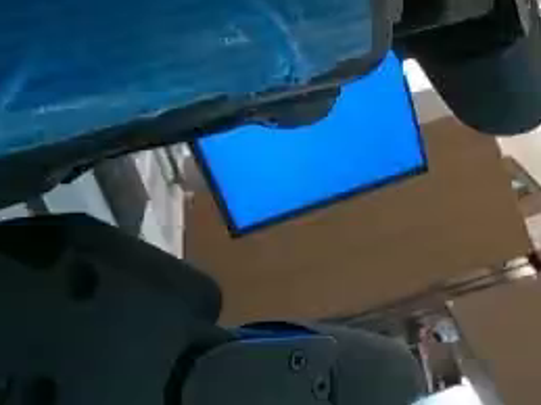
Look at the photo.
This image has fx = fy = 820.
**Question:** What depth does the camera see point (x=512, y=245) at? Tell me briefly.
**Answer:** Somewhere near 373 centimeters.

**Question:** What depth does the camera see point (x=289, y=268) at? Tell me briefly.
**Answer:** About 373 centimeters from the camera.

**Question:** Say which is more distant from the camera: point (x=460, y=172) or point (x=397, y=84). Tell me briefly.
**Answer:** Point (x=460, y=172) is further.

